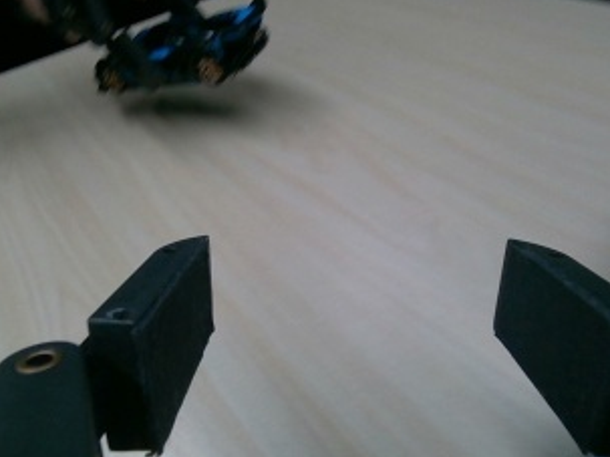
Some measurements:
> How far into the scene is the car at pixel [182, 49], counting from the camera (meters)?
0.313 meters
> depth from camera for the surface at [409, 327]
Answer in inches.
7.9 inches
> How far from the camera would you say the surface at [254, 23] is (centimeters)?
30.5 centimeters
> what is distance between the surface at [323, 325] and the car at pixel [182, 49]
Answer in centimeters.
22.5 centimeters
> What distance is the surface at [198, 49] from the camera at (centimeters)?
30.5 centimeters
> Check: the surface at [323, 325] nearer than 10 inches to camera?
yes
